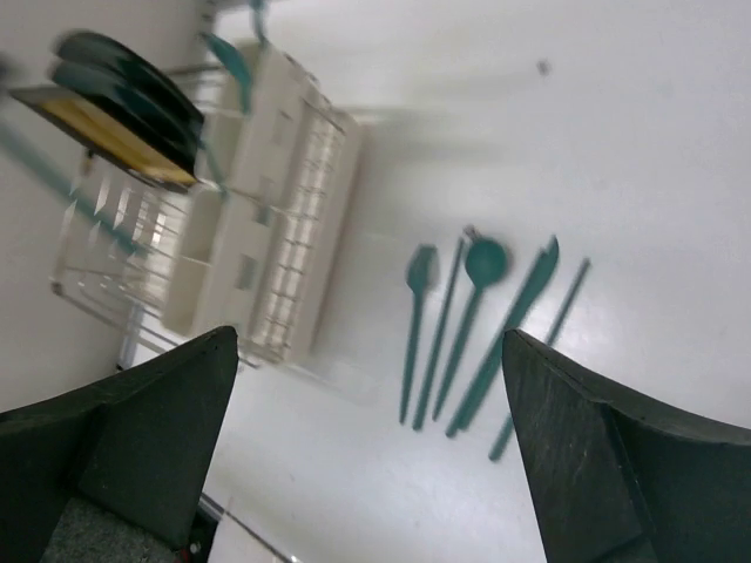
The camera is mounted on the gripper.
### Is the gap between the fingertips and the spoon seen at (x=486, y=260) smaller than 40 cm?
Yep

